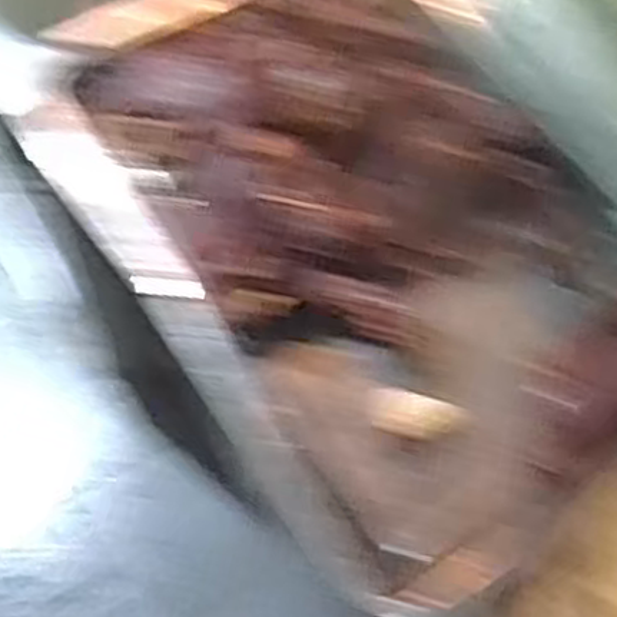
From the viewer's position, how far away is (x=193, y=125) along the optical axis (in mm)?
901

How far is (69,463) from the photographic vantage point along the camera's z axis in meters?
1.681

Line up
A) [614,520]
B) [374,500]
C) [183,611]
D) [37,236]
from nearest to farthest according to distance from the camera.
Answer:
1. [614,520]
2. [374,500]
3. [183,611]
4. [37,236]

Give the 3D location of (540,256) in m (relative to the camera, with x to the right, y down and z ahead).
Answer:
(0.193, -0.043, 0.827)

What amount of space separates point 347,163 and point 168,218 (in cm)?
16.2

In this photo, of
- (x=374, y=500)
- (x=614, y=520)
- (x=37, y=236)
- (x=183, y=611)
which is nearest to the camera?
(x=614, y=520)

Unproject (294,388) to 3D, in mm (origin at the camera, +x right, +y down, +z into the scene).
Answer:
(-11, 64, 794)

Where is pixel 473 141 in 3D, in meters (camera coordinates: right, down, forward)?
(0.145, -0.147, 0.873)

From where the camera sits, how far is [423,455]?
0.765 meters

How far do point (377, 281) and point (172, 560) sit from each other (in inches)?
35.76

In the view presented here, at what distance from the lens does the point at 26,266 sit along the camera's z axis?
5.648ft

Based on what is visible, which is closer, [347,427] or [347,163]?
[347,427]

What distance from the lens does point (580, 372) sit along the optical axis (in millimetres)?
764

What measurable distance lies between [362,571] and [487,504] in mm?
107

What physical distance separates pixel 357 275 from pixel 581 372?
7.76 inches

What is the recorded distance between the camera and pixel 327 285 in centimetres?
82.3

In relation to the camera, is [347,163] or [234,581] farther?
[234,581]

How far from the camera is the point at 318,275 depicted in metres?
0.826

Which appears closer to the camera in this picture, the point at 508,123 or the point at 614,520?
the point at 614,520

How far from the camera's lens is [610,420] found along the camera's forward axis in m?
0.744

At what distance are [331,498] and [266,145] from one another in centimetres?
30.9

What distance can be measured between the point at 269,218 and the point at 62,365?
1.037 m

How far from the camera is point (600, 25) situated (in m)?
0.904
